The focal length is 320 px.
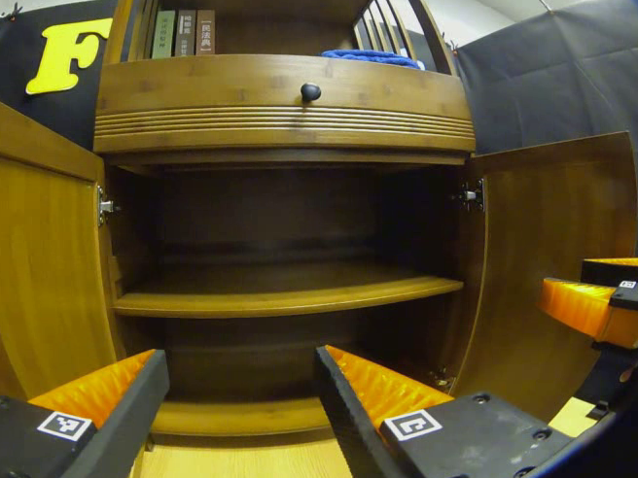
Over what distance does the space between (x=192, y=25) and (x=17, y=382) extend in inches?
30.23

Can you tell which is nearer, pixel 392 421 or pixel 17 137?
pixel 392 421

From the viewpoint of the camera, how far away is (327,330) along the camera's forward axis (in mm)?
806

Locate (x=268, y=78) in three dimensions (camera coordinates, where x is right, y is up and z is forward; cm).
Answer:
(-5.6, 24.0, 35.6)

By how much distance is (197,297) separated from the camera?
16.23 inches

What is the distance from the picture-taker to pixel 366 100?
15.28 inches

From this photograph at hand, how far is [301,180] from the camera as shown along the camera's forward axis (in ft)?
2.391

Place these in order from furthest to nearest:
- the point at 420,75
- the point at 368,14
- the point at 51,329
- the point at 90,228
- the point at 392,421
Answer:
the point at 368,14
the point at 420,75
the point at 90,228
the point at 51,329
the point at 392,421

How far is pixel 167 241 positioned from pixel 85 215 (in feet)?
1.314

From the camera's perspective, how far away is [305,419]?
49.8 cm

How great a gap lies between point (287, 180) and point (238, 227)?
171mm

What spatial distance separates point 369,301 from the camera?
43.8cm

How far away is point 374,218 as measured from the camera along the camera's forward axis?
799mm

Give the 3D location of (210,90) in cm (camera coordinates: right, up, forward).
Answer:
(-13.0, 21.6, 33.8)

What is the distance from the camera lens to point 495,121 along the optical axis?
1066 millimetres

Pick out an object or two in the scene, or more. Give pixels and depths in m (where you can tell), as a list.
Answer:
- blue cloth (371, 57)
- shoe cabinet (280, 114): 0.364 m

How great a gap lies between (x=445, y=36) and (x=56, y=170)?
5.209ft

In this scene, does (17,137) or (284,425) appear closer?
(17,137)
